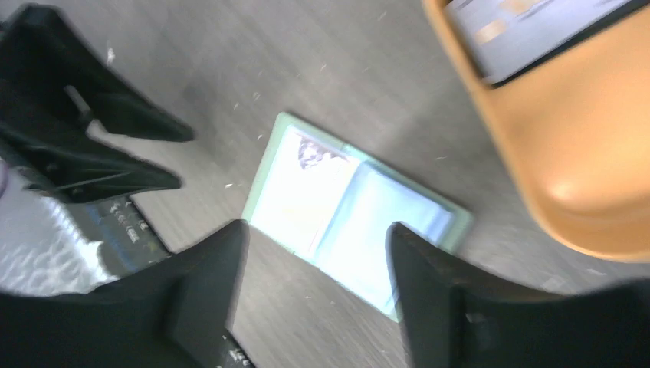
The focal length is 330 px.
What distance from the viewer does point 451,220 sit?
22.8 centimetres

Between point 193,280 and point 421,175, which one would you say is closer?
point 193,280

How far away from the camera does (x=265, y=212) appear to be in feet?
0.96

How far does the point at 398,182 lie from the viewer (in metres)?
0.24

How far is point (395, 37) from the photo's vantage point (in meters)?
0.22

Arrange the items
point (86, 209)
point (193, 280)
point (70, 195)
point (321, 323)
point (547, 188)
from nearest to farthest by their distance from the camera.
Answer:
point (193, 280) < point (547, 188) < point (70, 195) < point (321, 323) < point (86, 209)

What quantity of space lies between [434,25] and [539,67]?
66 millimetres

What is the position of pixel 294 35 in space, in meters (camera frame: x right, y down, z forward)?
(-0.020, -0.116, 0.251)

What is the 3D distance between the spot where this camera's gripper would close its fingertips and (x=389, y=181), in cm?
10.8

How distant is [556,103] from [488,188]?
0.06 meters

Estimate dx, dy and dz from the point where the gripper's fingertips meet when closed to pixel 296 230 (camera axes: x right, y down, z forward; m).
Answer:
(-0.018, 0.018, 0.131)

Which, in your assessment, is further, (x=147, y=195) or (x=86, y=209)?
(x=86, y=209)

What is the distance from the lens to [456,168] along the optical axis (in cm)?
22.0

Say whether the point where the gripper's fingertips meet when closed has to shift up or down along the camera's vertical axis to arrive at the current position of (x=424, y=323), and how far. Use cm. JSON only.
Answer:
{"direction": "down", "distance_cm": 2.2}

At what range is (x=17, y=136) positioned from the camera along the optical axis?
18.2 cm

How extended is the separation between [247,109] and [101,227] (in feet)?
0.85

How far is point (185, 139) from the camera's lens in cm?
27.7

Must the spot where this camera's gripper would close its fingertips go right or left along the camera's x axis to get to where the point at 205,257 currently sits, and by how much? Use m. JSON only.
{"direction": "left", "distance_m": 0.032}

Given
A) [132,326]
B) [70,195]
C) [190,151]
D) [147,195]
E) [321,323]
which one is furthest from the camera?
[147,195]

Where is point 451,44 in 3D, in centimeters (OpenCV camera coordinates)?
(7.7, -8.4, 19.3)

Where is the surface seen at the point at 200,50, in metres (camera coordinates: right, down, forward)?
(-0.106, -0.121, 0.291)

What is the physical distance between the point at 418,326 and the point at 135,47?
35.6 centimetres

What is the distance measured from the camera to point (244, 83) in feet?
0.91

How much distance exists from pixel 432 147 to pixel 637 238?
11.6 cm

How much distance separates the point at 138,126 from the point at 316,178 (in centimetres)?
14.7

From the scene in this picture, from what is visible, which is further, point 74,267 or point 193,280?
point 74,267

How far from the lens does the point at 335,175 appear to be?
258mm
